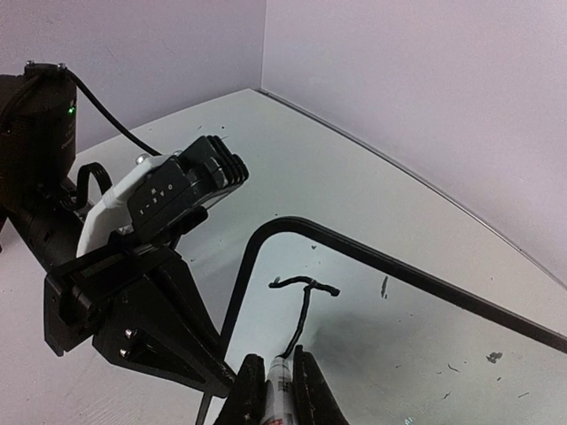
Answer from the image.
So how far is the spot at (345, 267) from the spot at (83, 37) in cm? Number only.
Answer:
54.8
I'm trying to figure out if the spot at (83, 37) or the spot at (363, 368) is closer to the camera. Which?
Answer:
spot at (363, 368)
Order the spot at (532, 275) and the spot at (123, 241) by distance to the camera: which is closest?
Answer:
spot at (123, 241)
Find the distance between the spot at (352, 171) and the spot at (532, 275). [cm] Number only.
Answer:
35.1
